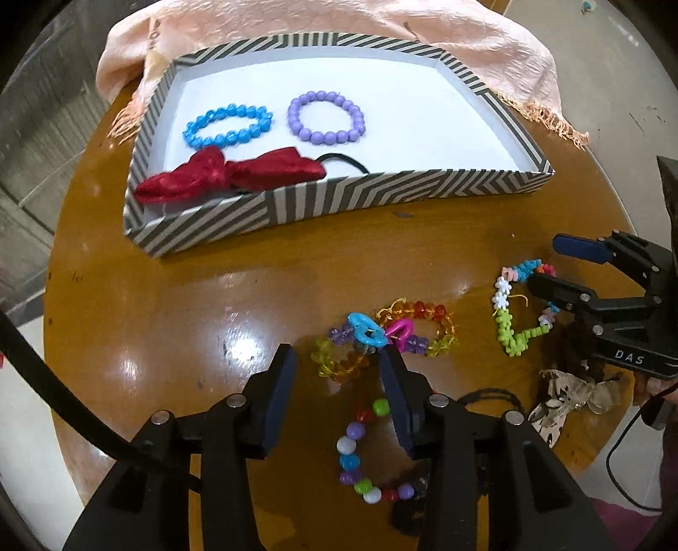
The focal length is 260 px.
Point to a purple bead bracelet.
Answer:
(325, 115)

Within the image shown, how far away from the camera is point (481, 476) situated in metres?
0.108

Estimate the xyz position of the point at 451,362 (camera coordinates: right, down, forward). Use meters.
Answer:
(0.065, 0.045, 0.136)

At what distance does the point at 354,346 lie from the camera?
0.133 meters

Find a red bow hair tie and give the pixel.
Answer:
[229,171]

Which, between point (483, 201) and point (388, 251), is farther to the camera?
point (483, 201)

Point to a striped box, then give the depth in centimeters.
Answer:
[381,190], 13.8 centimeters

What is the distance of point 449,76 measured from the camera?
231 mm

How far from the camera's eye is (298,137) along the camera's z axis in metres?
0.167

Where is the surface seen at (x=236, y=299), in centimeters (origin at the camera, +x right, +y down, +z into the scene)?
(-5.6, 0.8, 13.2)

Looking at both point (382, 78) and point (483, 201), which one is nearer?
point (483, 201)

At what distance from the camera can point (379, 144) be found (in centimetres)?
17.6

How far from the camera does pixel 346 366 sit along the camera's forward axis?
0.420 feet

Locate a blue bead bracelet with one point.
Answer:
(226, 125)

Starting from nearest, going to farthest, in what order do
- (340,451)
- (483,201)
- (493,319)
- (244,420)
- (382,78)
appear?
(244,420), (340,451), (493,319), (483,201), (382,78)

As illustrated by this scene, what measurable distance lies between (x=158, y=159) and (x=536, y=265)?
0.294 m

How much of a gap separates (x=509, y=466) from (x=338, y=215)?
15.0cm

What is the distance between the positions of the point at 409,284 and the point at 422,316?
20 mm

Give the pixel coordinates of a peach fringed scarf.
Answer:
(466,32)

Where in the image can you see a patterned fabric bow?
[568,402]

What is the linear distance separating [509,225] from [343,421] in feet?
0.624

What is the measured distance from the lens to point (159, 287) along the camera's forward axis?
12.8 cm

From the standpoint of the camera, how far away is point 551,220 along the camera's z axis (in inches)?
7.57
